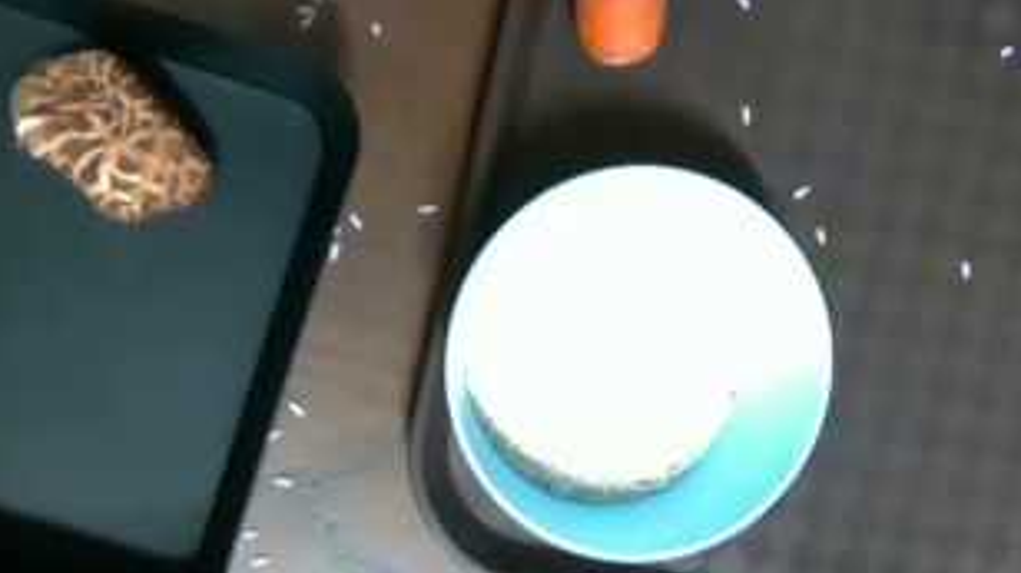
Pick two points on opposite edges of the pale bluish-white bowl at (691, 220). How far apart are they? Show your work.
Actual span ≈ 12.0 cm
Edge pixels: (638, 167), (638, 561)
Apparent span = 561 - 167 = 394 px
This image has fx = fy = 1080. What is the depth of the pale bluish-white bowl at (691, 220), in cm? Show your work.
Depth = focal length × actual span / apparent span = 1080 × 12.0 / 394 = 32.9 cm
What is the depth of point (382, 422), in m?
0.366
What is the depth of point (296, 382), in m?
0.363
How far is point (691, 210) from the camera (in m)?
0.335
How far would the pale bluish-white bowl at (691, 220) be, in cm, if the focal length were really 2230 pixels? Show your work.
Depth = focal length × actual span / apparent span = 2230 × 12.0 / 394 = 67.9 cm
